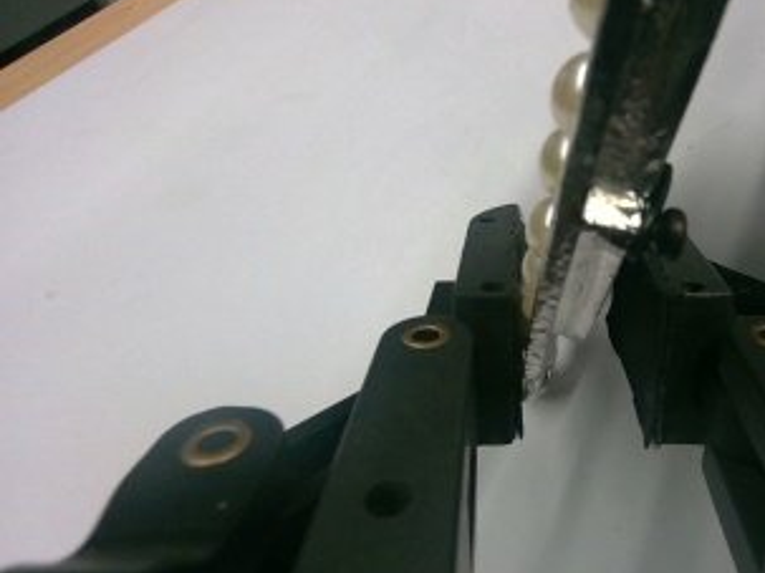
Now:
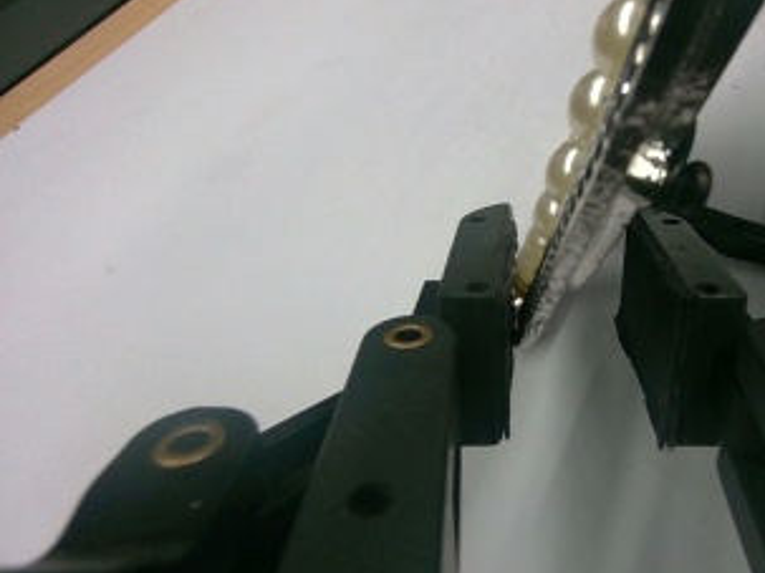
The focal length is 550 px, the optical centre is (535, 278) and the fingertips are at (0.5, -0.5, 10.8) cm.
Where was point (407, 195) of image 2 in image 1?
[368, 235]
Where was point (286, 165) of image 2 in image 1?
[246, 196]
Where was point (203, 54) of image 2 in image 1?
[166, 78]
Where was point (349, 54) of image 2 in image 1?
[318, 89]
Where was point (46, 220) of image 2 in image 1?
out of view
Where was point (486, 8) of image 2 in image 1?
[457, 55]
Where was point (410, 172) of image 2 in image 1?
[372, 212]
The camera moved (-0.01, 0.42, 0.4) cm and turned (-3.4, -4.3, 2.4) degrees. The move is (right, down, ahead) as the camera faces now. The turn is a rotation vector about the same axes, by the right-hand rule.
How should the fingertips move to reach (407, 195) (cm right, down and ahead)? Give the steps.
Match in image 1: (368, 235)
Lens distortion: small
Without the rotation = (368, 235) rotated by (3.4, 4.3, -2.4) degrees = (409, 209)
Disparity in y = 209 - 195 = 14 px
Pixels from centre = 209 - 278 = -69 px
Depth = (focal length * move down - pixels from centre * move ahead) / disparity = (550 * 0.42 - (-69) * 0.4) / 14 = (231 - (-27.6)) / 14 = 258.6 / 14 = 18.5 cm
Right of the camera = (x - centre x) * depth / focal length = (407 - 535) * 18.5 / 550 = -4.3 cm
Down from the camera = (y - centre y) * depth / focal length = (195 - 278) * 18.5 / 550 = -2.8 cm
Offset = (right, down, depth) - fingertips = (-4.3, -2.8, 18.5) - (0.5, -0.5, 10.8) = (-4.8, -2.3, 7.7) cm
Would closing now pinch that exact spot? no
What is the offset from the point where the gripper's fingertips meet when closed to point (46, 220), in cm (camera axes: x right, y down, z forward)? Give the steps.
Match in image 1: out of view, so can't triangulate
Estimated depth ~ 21.5 cm
Right of the camera ~ -19.3 cm
Down from the camera ~ -2.3 cm
Offset = (right, down, depth) - fingertips = (-19.3, -2.3, 21.5) - (0.5, -0.5, 10.8) = (-19.8, -1.8, 10.7) cm
Would closing now pinch that exact spot? no
